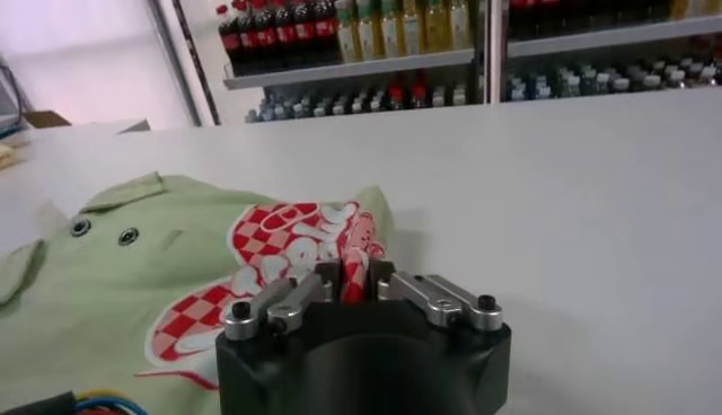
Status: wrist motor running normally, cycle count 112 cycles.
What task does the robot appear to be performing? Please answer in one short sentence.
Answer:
The robot appears to be grasping and handling a piece of fabric on a table.
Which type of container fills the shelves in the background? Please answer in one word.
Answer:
Bottles
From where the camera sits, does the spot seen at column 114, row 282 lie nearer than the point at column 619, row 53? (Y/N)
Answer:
Y.
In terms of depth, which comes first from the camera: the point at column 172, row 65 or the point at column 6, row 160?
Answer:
The point at column 6, row 160.
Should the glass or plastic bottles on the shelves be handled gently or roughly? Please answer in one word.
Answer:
Gently
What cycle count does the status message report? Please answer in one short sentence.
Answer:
The status message reports a cycle count of 112 cycles.
